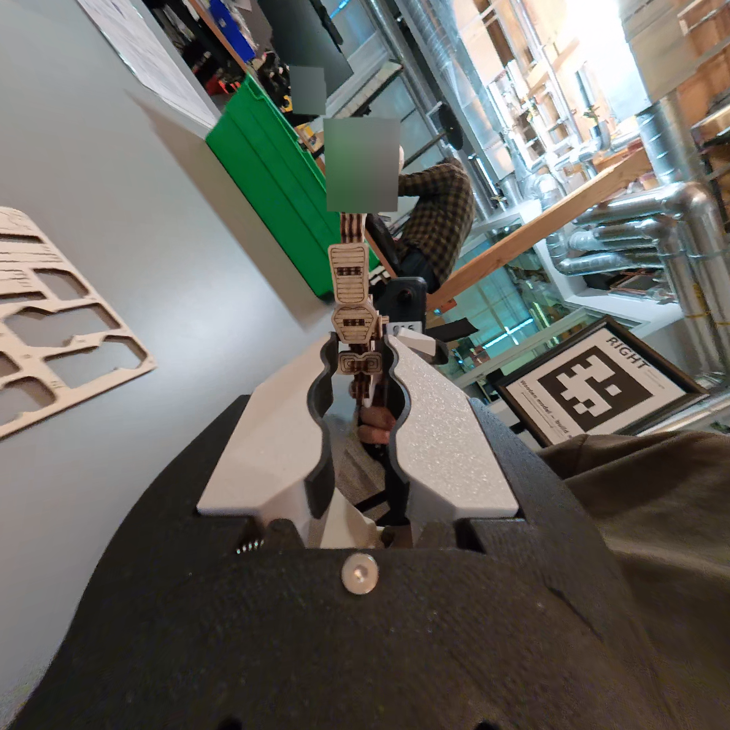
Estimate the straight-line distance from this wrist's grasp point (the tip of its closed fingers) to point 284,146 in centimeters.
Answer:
39.5

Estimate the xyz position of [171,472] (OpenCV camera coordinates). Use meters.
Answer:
(-0.045, 0.025, 0.071)

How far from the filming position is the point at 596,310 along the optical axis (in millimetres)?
3455

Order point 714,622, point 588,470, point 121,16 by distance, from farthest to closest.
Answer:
point 121,16 → point 588,470 → point 714,622

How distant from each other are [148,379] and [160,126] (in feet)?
1.11

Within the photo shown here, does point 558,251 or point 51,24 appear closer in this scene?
point 51,24

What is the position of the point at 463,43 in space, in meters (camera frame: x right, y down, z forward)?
(1.176, -3.852, 3.665)

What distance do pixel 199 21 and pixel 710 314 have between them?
4.05 meters

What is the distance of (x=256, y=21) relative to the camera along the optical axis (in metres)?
2.53

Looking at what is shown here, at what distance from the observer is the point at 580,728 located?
37 mm

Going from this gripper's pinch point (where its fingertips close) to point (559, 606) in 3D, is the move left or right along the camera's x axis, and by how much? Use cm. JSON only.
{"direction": "right", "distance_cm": 3.0}

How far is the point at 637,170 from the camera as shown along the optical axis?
244.5cm

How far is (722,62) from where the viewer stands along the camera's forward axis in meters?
2.16

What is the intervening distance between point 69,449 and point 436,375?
134 mm

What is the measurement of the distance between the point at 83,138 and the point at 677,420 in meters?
3.35

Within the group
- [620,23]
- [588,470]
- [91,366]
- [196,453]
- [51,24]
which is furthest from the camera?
[620,23]

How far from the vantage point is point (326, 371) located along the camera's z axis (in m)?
0.10

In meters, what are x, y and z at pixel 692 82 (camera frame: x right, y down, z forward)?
(2.399, -2.065, 2.240)

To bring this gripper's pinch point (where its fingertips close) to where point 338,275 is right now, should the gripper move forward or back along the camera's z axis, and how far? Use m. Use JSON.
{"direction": "back", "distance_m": 0.031}

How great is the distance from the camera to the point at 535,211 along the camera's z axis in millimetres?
3807

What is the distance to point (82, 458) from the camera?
0.369 ft

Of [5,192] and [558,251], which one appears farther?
[558,251]

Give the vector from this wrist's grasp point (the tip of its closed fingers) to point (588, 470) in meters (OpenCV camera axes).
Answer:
(0.264, 0.139, 0.210)

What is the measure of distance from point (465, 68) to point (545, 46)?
1183 mm

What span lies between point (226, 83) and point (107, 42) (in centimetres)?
359.0

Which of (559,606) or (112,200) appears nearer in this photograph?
(559,606)

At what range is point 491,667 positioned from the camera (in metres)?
0.04
